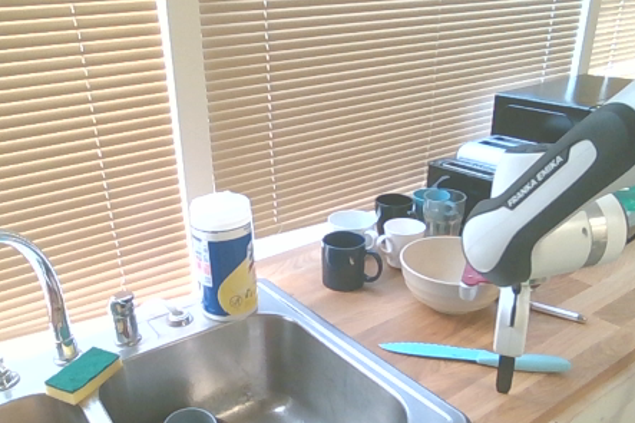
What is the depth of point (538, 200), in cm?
54.6
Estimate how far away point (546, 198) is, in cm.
53.7
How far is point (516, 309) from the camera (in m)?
0.703
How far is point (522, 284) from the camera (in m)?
0.736
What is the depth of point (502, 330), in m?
0.714
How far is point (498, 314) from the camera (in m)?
0.713
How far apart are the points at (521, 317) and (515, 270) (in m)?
0.132
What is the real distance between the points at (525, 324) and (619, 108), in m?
0.318
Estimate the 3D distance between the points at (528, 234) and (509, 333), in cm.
19.7
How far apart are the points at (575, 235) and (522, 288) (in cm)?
14.6
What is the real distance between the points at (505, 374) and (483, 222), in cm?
28.7
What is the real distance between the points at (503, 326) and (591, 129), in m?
0.307
